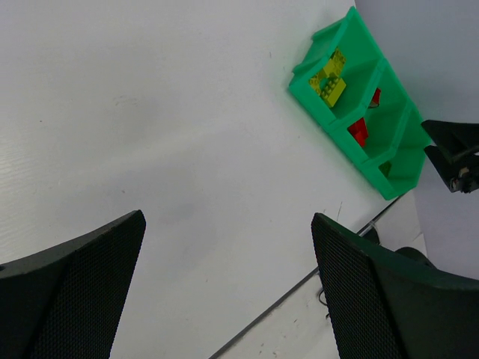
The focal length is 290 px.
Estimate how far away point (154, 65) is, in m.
0.387
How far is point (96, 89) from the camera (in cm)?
34.9
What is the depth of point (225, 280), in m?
0.452
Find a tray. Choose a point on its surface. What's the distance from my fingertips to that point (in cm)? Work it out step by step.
Where the fingertips would meet: at (226, 216), depth ≈ 14.9 cm
Tray: at (389, 187), depth ≈ 62.7 cm
Ahead = object depth - fingertip depth = 62.7 - 14.9 = 47.8 cm
Right of the fingertips ≈ 33.1 cm
Down from the fingertips ≈ -0.5 cm
Total distance = √(ahead² + right² + down²) = √(47.8² + 33.1² + (-0.5)²) = 58.1 cm
